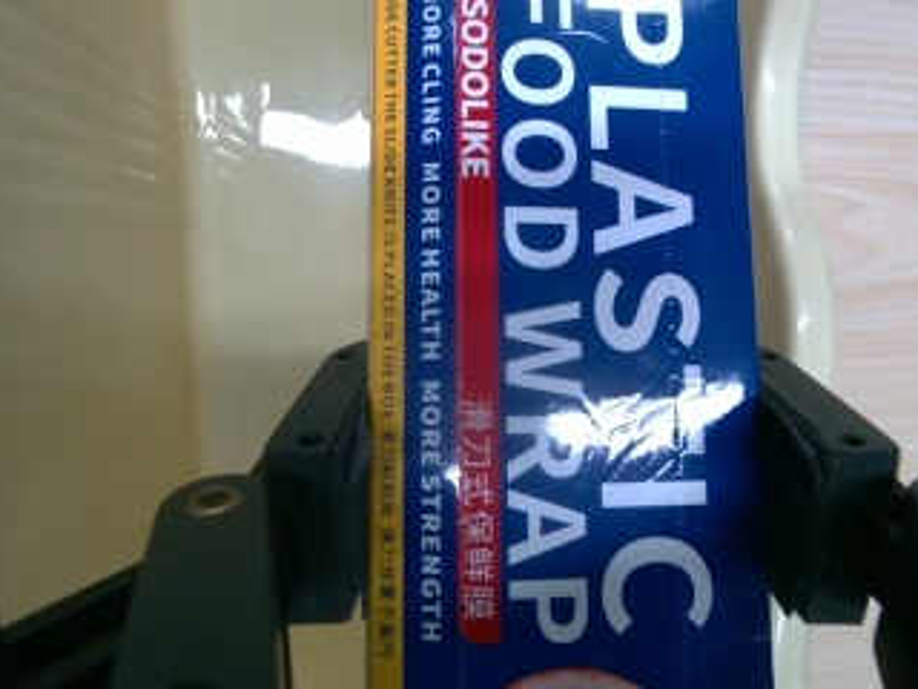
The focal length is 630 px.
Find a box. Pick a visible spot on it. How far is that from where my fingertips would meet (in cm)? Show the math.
Where the fingertips would meet: at (541, 386), depth ≈ 11.4 cm
Box: at (566, 575), depth ≈ 7.9 cm
Forward = object depth − fingertip depth = 7.9 − 11.4 = -3.5 cm
Right of the fingertips ≈ 0.0 cm
Down from the fingertips ≈ 2.2 cm
Straight-line distance = √(forward² + right² + down²) = √((-3.5)² + 0.0² + 2.2²) = 4.1 cm
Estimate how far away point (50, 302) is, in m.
0.147
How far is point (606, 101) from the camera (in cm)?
8.6
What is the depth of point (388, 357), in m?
0.082
